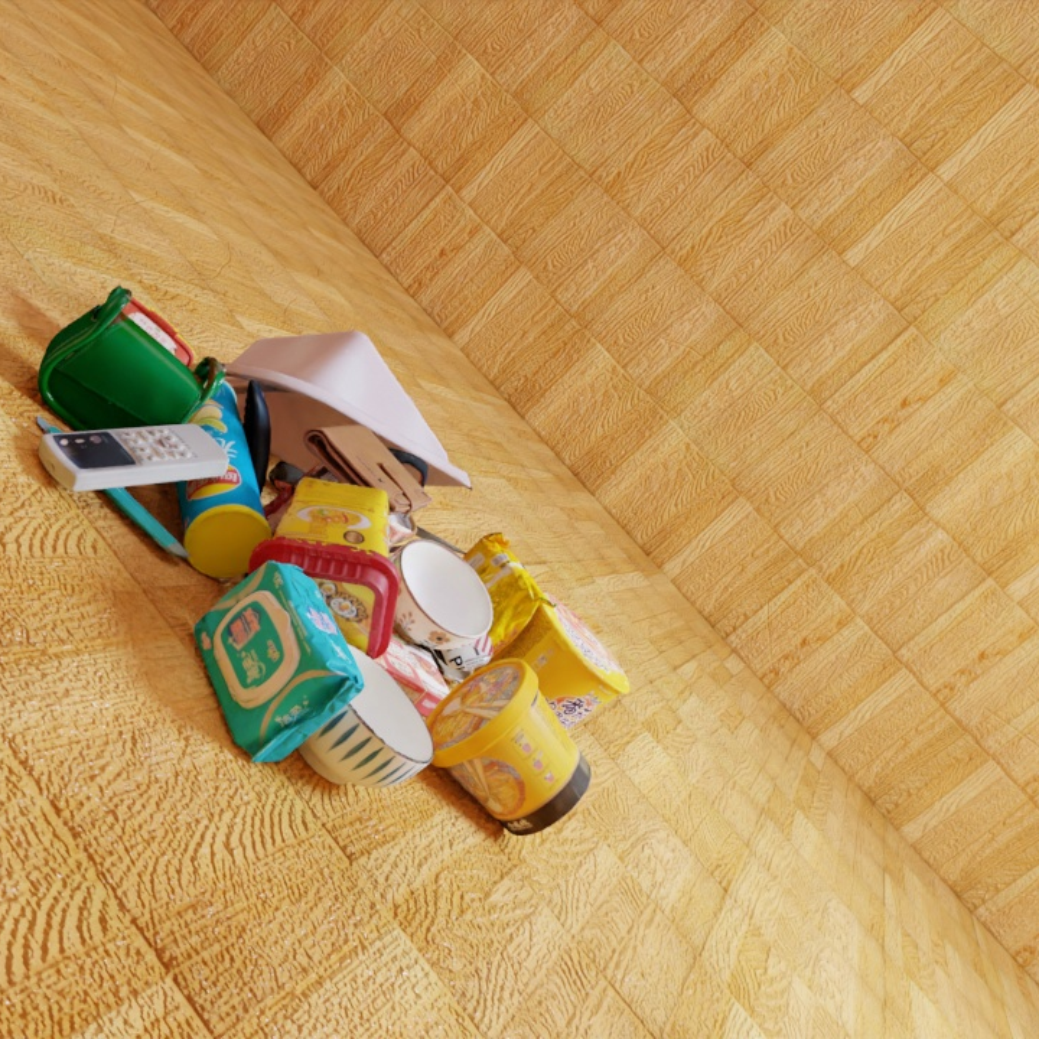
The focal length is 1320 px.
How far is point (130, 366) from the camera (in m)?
1.065
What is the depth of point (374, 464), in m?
1.170
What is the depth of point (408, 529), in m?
1.346
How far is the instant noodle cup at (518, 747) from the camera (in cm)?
114.4
